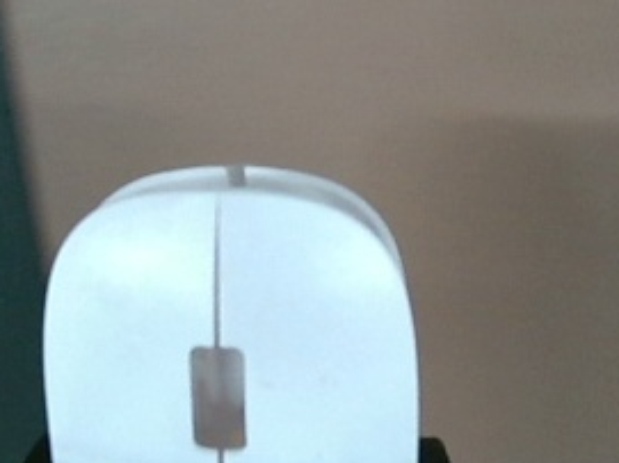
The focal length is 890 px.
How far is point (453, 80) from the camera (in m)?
0.240
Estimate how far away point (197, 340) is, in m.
0.137
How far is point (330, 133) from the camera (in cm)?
24.9
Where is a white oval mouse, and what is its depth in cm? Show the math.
Pixel: (234, 382)
Opposite edges: (51, 439), (416, 439)
Span in the image = 416 - 51 = 365 px
Real span ≈ 5.9 cm
Depth = focal length × real span / span in the image = 890 × 5.9 / 365 = 14.4 cm
